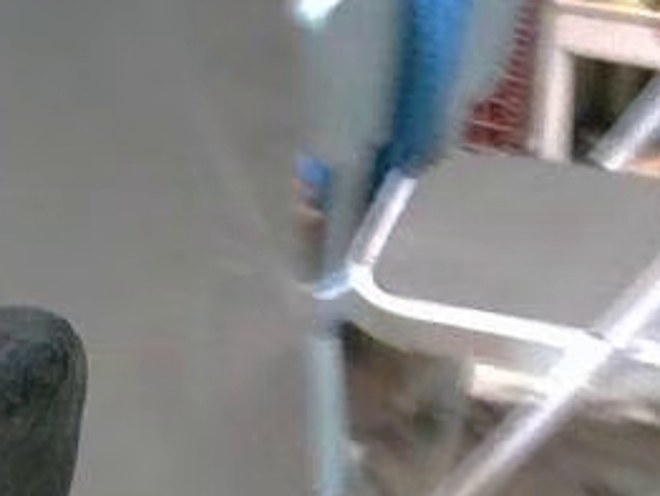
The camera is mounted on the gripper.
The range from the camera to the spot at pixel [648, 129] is 43.5 inches.
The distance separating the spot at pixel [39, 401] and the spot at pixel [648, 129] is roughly 43.0 inches.
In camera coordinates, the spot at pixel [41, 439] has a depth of 3.4 inches.
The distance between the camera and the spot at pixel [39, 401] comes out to 3.4 inches.
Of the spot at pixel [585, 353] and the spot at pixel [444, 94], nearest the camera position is the spot at pixel [585, 353].
